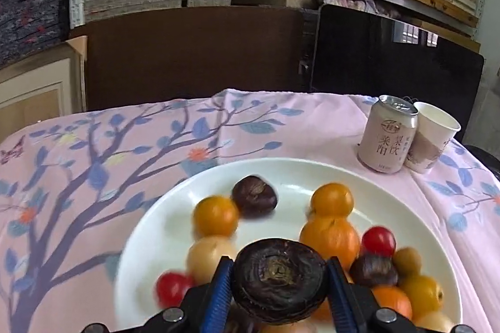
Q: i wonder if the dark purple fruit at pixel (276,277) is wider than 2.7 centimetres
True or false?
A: true
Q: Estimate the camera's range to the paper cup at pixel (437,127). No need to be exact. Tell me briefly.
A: 29 centimetres from the camera.
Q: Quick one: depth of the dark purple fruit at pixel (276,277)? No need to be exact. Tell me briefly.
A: Estimated at 11 centimetres.
